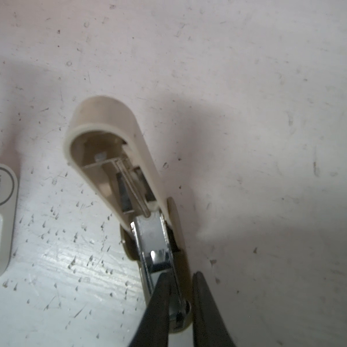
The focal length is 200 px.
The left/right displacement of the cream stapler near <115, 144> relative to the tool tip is 2.1 cm left.
